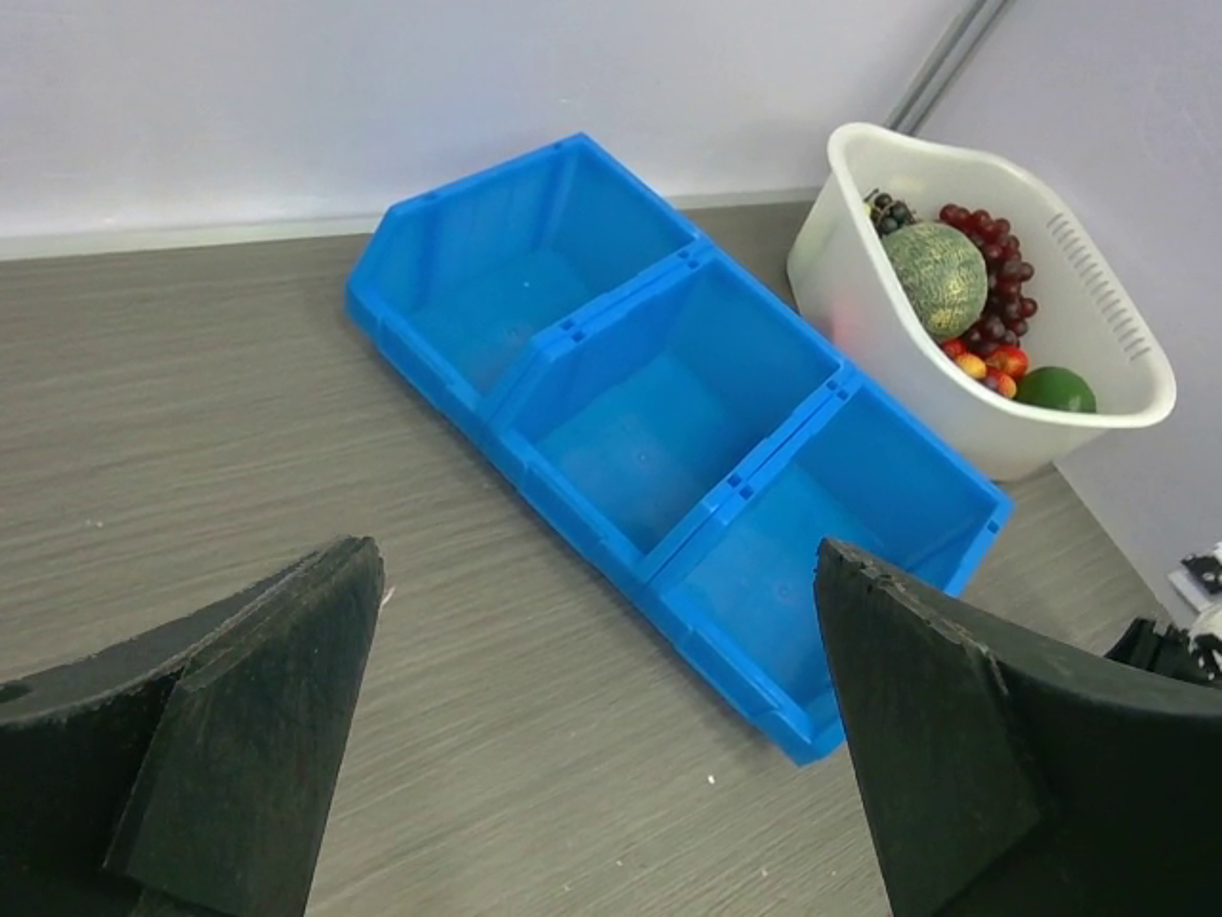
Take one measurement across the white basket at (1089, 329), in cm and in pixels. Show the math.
Actual span ≈ 32.1 cm
Edge pixels: (830, 169), (1125, 427)
Span in the image = √((1125 − 830)² + (427 − 169)²) = 392 px
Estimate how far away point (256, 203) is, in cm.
61.4
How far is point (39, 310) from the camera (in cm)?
51.0
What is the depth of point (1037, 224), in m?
0.765
